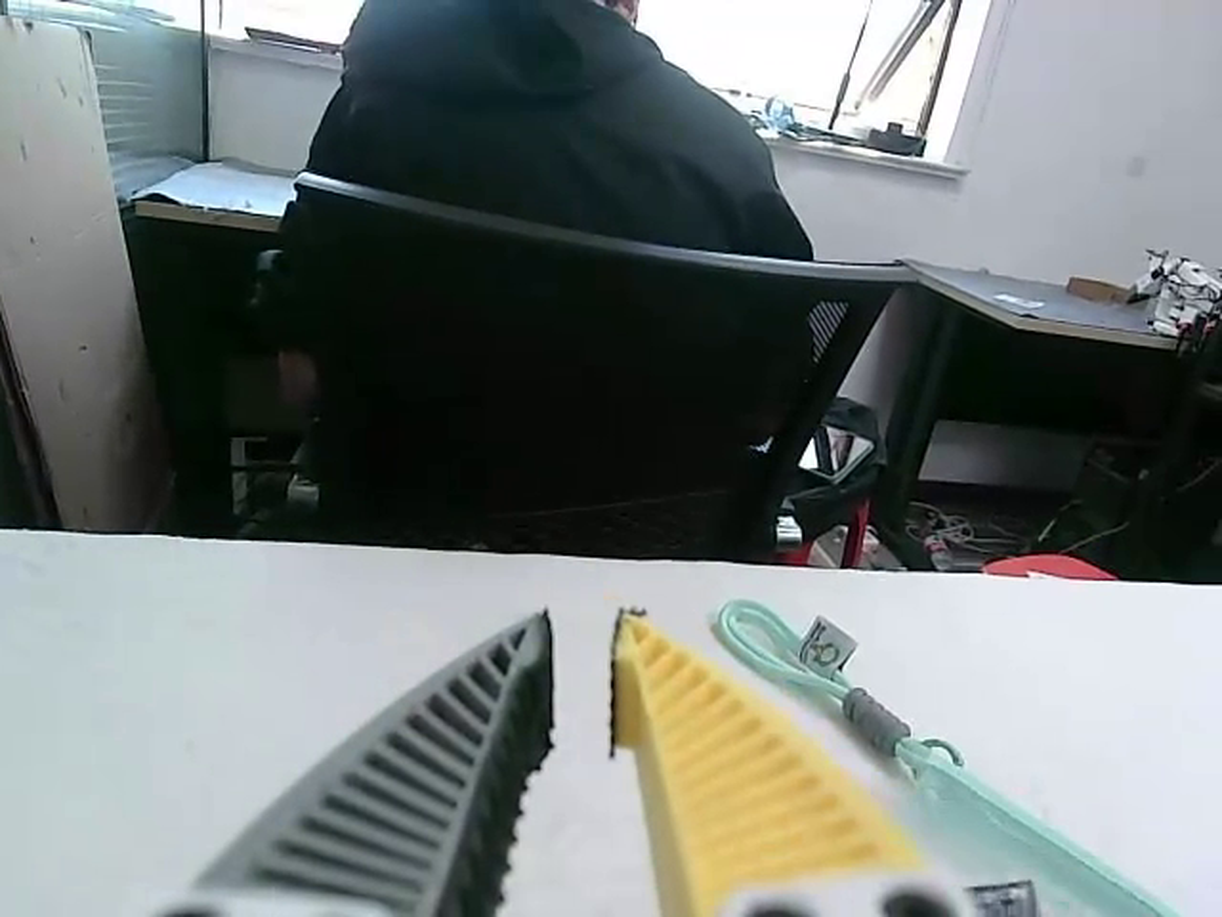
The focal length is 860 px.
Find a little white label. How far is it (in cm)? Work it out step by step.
Location: (825, 650)
Edge pixels: (812, 668), (839, 628)
Size in the image = √((839 - 812)² + (668 - 628)²) = 48 px
Actual size ≈ 2.6 cm
Depth = focal length · actual size / size in the image = 860 · 2.6 / 48 = 46.6 cm
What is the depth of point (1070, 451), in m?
2.689
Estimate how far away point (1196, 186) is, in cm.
253.6
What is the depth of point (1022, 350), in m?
2.408
